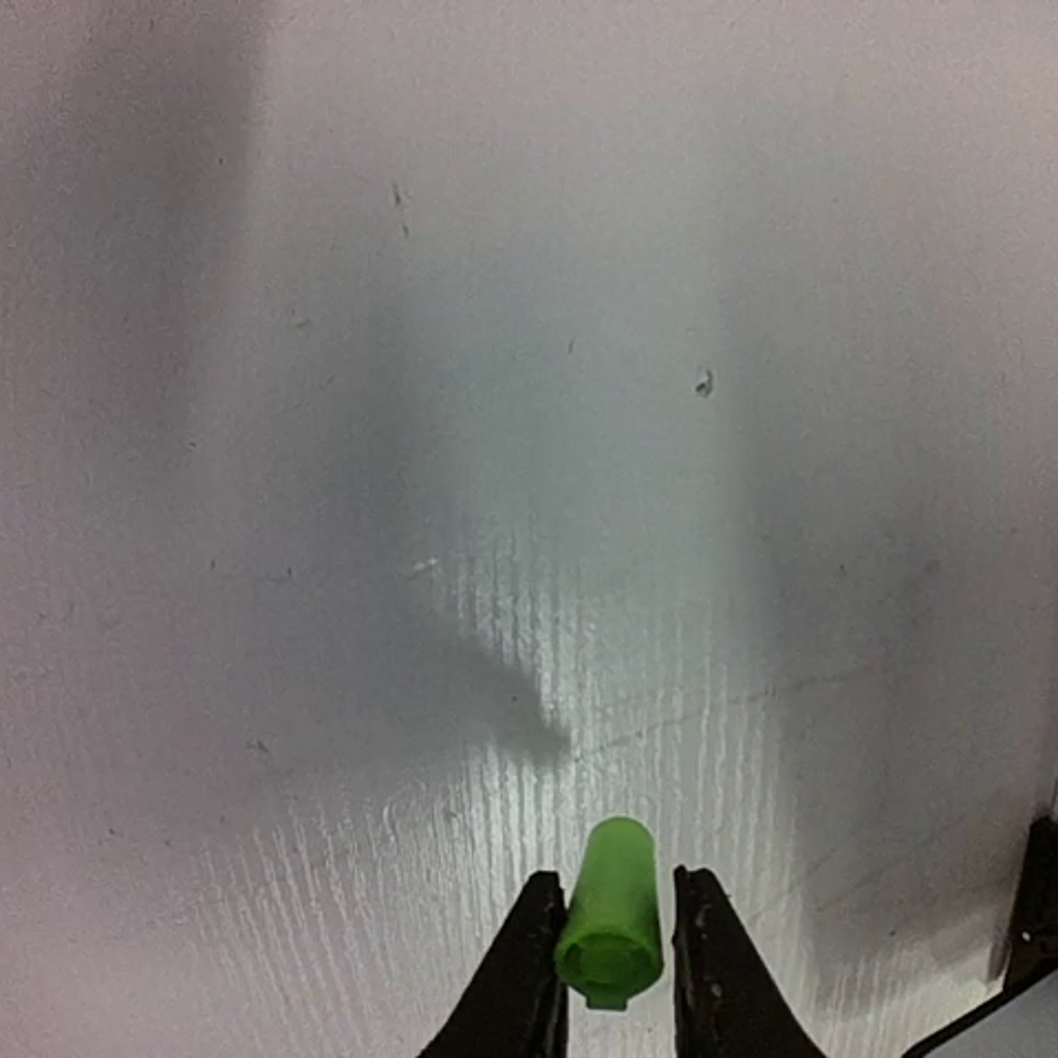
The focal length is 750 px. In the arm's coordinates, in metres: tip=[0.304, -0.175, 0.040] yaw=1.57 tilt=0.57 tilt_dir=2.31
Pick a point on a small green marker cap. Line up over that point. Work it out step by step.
Small green marker cap: pixel (609, 959)
Going straight down, the gripper lands at: (624, 884)
Gap right in the image ≈ -0.011 m
Gap up in the image ≈ 0.005 m, after correcting for the viewing angle (in raw pixels, the point is below the landing spot)
Image right, in the arm's axes = (cos(yaw), sin(yaw)) = (cos(1.57), sin(1.57)) = (0.001, 1.000)
Image up, in the arm's axes = (-sin(yaw), cos(yaw)) = (-1.000, 0.001)
Move = gap right × image right + gap up × image up = -0.011 × (0.001, 1.000) + 0.005 × (-1.000, 0.001) = (-0.005, -0.011) m
New position = tip + move = (0.304, -0.175) + (-0.005, -0.011) = (0.299, -0.186) m
Length of the move = √((-0.005)² + (-0.011)²) = 0.012 m
Lined up already (within 0.02 m)? 0.012 < 0.02, so yes
